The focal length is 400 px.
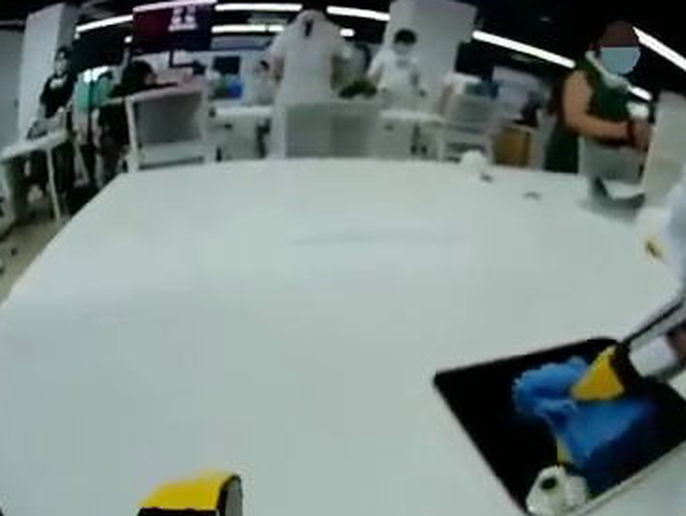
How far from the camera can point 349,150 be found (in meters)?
1.887

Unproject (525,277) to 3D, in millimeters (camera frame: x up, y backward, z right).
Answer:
(-25, -508, 247)

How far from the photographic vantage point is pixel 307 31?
2.254m

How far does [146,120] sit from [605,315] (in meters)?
2.221

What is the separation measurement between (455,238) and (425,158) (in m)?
2.586

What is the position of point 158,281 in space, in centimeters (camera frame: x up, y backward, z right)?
(-2.3, -47.4, -23.8)

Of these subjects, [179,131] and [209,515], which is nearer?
[209,515]

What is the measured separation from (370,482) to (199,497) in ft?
0.560

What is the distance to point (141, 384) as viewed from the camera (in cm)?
30.9

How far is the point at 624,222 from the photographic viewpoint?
0.837 meters

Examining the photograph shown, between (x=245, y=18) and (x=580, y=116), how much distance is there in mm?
5024

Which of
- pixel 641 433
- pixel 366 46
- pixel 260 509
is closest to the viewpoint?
pixel 260 509

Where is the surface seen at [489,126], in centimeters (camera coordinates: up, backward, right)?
(112.8, -308.8, 116.1)

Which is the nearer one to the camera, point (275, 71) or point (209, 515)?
point (209, 515)

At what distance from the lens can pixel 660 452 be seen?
0.214 metres

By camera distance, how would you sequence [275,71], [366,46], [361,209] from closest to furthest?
[361,209] < [275,71] < [366,46]

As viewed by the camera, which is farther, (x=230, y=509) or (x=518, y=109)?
(x=518, y=109)

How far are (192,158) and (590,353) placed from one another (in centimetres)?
211.0

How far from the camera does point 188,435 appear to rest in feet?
0.864

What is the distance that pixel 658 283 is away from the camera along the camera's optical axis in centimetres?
51.8

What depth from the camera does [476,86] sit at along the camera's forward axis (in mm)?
3671

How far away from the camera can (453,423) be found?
274 mm

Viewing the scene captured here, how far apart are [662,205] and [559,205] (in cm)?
58.9
